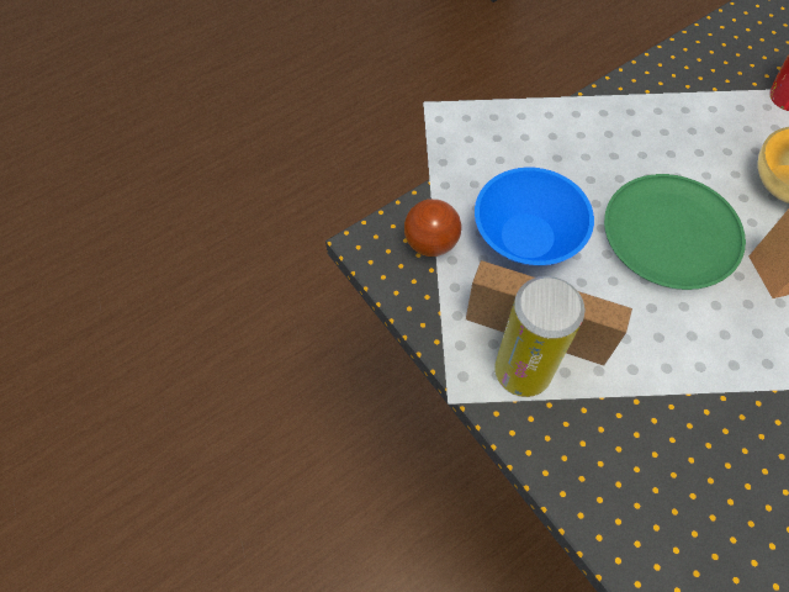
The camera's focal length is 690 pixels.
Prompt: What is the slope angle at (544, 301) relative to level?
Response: 0°

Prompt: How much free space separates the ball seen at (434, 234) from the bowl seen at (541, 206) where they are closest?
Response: 1.5 cm

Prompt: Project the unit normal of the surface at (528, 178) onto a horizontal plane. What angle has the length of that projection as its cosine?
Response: 29°

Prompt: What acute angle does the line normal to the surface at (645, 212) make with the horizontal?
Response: 90°

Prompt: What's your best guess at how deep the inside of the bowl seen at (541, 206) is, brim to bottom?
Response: 3.8 cm

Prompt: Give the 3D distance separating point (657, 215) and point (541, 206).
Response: 12.3 cm

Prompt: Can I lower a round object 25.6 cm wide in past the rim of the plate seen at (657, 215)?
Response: no

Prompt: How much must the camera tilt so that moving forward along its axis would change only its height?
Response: 29°

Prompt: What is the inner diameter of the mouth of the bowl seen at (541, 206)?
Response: 10.6 cm

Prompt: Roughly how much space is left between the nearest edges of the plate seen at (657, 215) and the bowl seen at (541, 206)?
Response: 3.3 cm

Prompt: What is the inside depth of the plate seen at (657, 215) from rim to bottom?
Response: 0.9 cm

